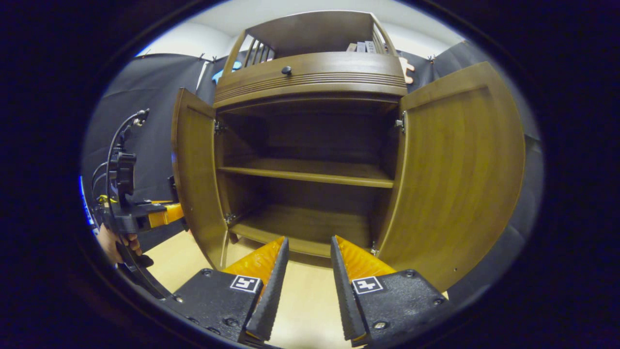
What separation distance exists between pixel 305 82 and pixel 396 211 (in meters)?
0.41

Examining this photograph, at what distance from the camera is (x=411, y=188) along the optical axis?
25.5 cm

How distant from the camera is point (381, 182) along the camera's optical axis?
33.8 centimetres

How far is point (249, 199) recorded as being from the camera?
2.181ft

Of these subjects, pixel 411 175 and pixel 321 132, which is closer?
pixel 411 175

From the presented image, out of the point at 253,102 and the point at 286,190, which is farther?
the point at 286,190

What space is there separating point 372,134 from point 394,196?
1.118ft

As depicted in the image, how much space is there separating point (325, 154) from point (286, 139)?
0.19 metres

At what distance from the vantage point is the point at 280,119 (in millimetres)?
633

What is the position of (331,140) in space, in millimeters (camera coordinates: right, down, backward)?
(83, -174, -610)

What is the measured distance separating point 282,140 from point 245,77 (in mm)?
359

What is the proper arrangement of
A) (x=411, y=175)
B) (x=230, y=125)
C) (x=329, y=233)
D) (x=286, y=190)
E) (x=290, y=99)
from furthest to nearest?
(x=286, y=190), (x=329, y=233), (x=230, y=125), (x=290, y=99), (x=411, y=175)

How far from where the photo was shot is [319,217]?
68.4cm

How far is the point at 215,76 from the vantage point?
0.72m

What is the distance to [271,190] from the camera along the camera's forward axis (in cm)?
80.4

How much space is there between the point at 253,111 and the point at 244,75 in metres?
0.15

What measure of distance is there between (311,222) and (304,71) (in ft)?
2.04

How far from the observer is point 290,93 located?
1.057 feet

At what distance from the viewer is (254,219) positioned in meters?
0.64

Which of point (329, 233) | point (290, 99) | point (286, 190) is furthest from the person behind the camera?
point (286, 190)

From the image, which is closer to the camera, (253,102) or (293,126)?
(253,102)

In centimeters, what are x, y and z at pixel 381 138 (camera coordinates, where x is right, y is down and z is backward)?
(26.2, -16.6, -51.3)

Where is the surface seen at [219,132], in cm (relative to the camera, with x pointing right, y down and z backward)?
(-29.4, -16.8, -41.8)
